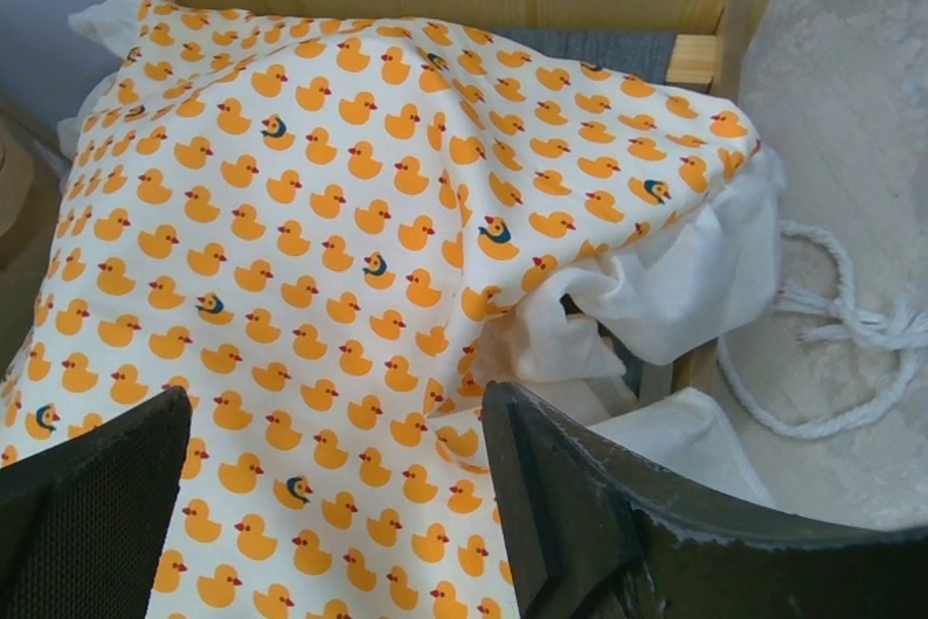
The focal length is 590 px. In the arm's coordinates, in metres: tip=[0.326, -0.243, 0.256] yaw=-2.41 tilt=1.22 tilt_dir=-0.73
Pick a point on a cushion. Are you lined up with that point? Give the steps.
Cushion: pixel (334, 237)
Spot straight below the gripper: (442, 446)
Offset right in the image ≈ -0.037 m
Offset up in the image ≈ 0.087 m
Image right, in the arm's axes = (cos(yaw), sin(yaw)) = (cos(-2.41), sin(-2.41)) = (-0.744, -0.668)
Image up, in the arm's axes = (-sin(yaw), cos(yaw)) = (0.668, -0.744)
Move = offset right × image right + offset up × image up = -0.037 × (-0.744, -0.668) + 0.087 × (0.668, -0.744) = (0.086, -0.040) m
Goal = tip + move = (0.326, -0.243) + (0.086, -0.040) = (0.412, -0.283) m
Length of the move = √(0.086² + (-0.040)²) = 0.095 m
Lined up (within 0.02 m)? 0.095 ≥ 0.02, so no
